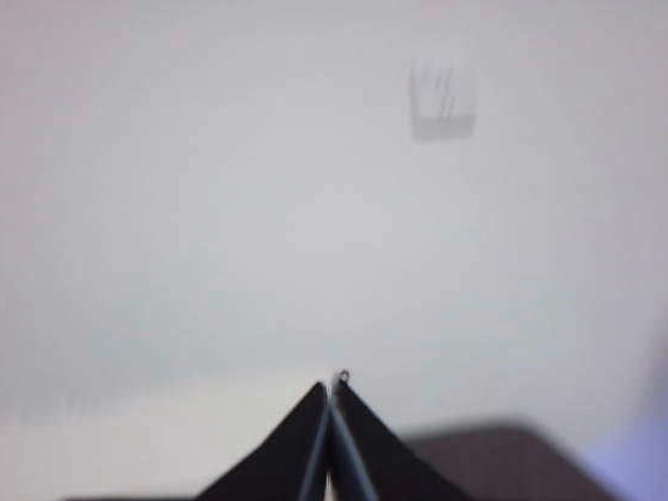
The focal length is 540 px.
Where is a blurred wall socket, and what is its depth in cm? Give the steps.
Position in the image: (443, 101)
Opposite edges: (440, 67), (444, 138)
Size in pixels = √((444 − 440)² + (138 − 67)²) = 71 px
Physical size ≈ 9.2 cm
Depth = focal length × physical size ÷ size in pixels = 540 × 9.2 ÷ 71 = 70.0 cm
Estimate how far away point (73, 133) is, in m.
0.66
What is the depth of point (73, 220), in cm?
68.2
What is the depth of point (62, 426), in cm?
48.7
